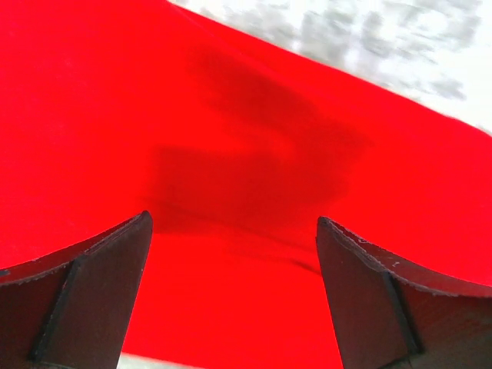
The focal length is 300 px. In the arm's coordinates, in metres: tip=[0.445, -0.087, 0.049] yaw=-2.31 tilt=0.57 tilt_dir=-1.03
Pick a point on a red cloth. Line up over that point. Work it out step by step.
Red cloth: at (141, 105)
Spot straight below the gripper: (225, 197)
Error right in the picture ≈ -0.044 m
Error up in the picture ≈ 0.054 m
Picture right, in the arm's axes = (cos(yaw), sin(yaw)) = (cos(-2.31), sin(-2.31)) = (-0.674, -0.739)
Picture up, in the arm's axes = (-sin(yaw), cos(yaw)) = (0.739, -0.674)
Move = error right × picture right + error up × picture up = -0.044 × (-0.674, -0.739) + 0.054 × (0.739, -0.674) = (0.070, -0.004) m
Target = tip + move = (0.445, -0.087) + (0.070, -0.004) = (0.515, -0.091) m
Length of the move = √(0.070² + (-0.004)²) = 0.070 m
Lined up to begin with (within 0.02 m)? 0.070 ≥ 0.02, so no
